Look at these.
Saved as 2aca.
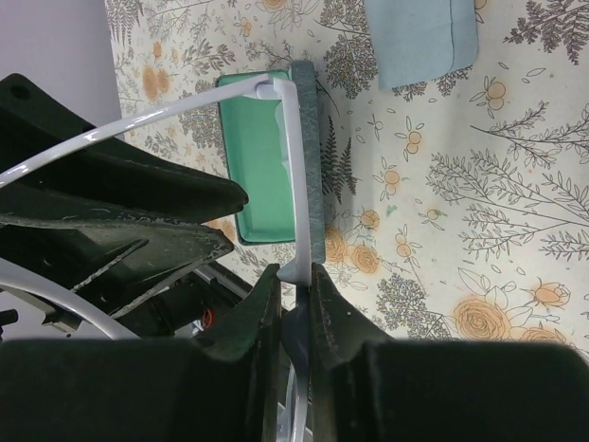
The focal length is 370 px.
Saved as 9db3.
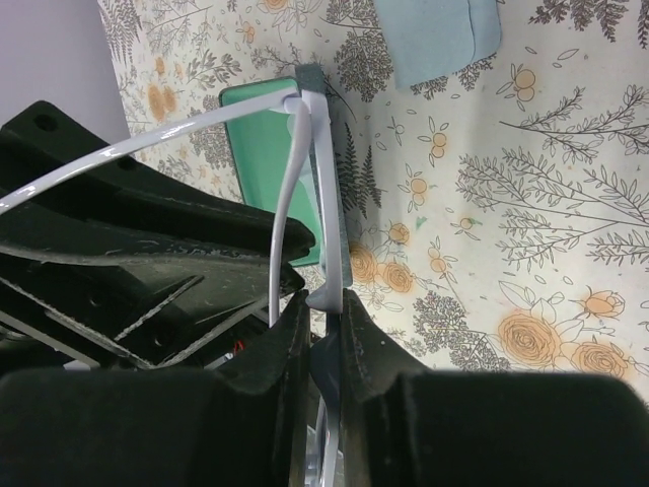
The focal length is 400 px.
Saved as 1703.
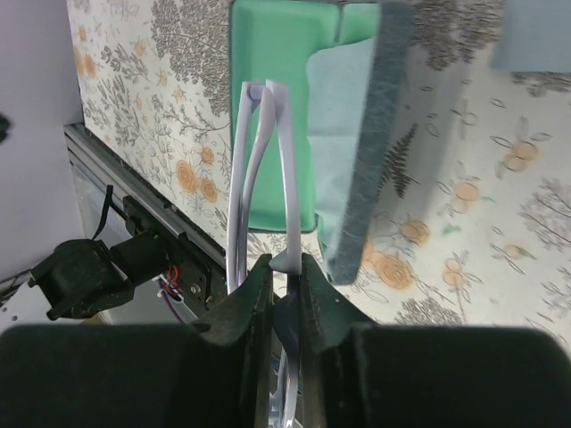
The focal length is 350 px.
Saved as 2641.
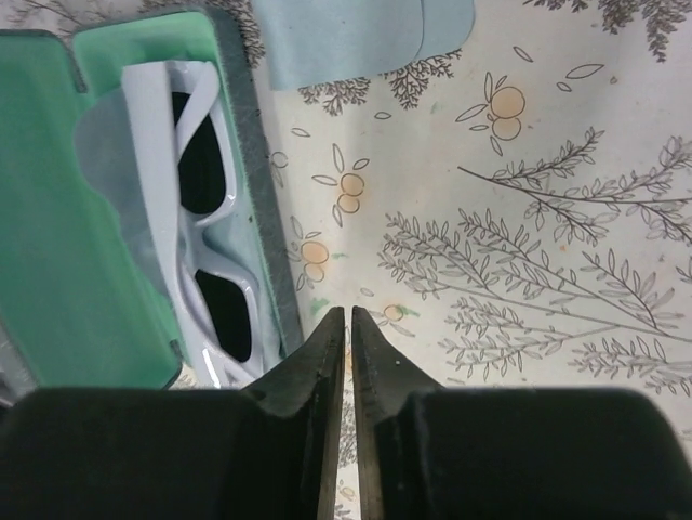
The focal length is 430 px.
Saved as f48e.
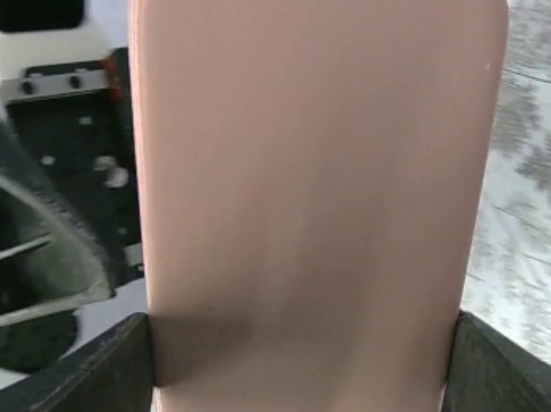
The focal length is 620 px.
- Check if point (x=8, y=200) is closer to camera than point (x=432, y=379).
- no
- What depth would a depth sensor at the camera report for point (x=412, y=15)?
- 10.9 cm
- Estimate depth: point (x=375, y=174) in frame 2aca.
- 30.4 cm
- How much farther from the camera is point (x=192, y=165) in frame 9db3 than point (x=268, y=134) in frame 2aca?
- 16.3 cm
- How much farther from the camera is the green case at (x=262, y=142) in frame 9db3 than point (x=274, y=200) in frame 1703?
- 6.2 cm
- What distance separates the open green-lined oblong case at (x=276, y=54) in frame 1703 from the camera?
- 21.7 cm
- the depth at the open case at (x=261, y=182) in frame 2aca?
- 36.0 cm
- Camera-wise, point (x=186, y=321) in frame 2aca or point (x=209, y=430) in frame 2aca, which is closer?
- point (x=209, y=430) in frame 2aca
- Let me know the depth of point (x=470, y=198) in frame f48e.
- 12.1 cm
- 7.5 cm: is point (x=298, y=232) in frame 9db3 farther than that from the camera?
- yes
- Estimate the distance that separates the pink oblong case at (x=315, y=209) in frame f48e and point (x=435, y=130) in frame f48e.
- 2.8 cm
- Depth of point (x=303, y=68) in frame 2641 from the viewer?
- 14.9 cm
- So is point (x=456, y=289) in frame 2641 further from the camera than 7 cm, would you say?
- yes
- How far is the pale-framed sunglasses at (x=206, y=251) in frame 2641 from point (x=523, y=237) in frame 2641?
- 13.4 cm
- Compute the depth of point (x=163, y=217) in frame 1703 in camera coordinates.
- 47.3 cm
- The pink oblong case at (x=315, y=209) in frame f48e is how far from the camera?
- 12.3 cm
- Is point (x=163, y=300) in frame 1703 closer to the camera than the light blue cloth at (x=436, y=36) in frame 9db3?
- no
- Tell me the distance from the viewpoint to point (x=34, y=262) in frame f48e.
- 21.7 cm
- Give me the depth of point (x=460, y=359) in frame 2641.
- 18.4 cm
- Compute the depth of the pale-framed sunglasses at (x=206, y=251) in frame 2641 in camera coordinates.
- 19.3 cm
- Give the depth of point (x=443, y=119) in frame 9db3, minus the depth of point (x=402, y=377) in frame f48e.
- 11.7 cm
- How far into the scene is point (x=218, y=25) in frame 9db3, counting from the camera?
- 37.5 cm
